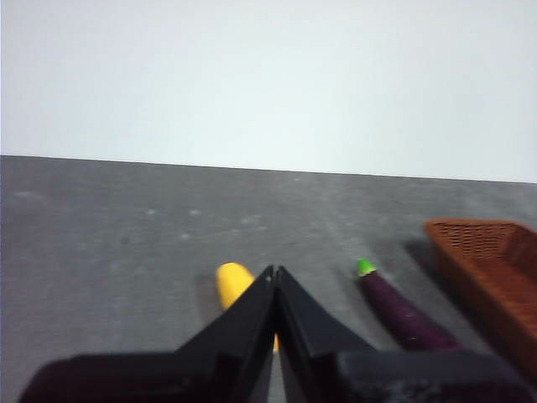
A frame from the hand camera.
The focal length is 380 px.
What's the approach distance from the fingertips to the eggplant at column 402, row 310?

Something like 23.8 cm.

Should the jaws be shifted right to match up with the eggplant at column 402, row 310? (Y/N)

Y

